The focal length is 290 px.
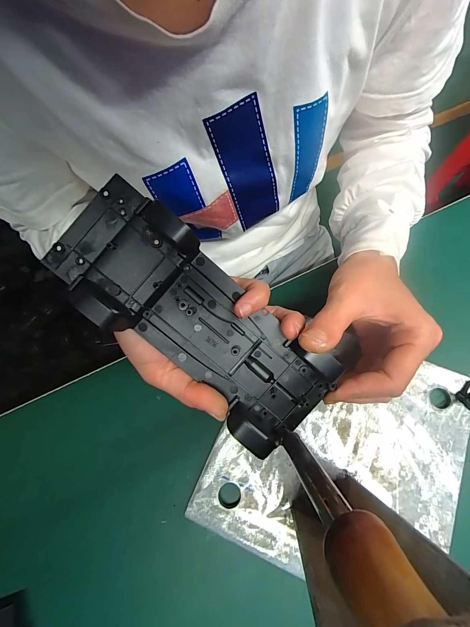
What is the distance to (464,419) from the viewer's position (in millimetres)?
231

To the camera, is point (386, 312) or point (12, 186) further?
point (12, 186)

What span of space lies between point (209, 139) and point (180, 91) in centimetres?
3.5

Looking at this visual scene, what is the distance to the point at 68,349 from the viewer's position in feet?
2.856

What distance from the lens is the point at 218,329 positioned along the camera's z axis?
0.196 metres

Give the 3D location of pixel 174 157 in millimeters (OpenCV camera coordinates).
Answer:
(-45, -120, 229)

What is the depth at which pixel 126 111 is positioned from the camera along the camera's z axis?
0.202m

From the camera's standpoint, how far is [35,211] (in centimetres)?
27.4

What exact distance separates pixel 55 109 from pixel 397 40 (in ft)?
0.841

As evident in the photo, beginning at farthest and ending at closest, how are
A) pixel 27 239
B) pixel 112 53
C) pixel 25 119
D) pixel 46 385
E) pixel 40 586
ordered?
1. pixel 46 385
2. pixel 27 239
3. pixel 40 586
4. pixel 25 119
5. pixel 112 53

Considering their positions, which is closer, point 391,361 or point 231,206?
point 391,361

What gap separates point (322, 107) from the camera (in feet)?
0.728

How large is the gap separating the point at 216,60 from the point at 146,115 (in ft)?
0.193

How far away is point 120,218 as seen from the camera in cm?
18.5

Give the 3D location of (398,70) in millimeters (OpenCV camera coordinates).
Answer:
(143, -210, 239)

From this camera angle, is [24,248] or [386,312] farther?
[24,248]

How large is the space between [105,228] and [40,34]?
0.333ft

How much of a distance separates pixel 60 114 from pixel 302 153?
177 millimetres

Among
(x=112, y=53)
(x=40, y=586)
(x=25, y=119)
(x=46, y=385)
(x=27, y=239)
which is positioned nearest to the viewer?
(x=112, y=53)

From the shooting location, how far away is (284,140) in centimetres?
23.5

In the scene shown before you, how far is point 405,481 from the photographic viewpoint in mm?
222

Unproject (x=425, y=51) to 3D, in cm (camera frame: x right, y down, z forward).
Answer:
(15.4, -21.0, 21.9)

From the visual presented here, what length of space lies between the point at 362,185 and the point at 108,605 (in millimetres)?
421
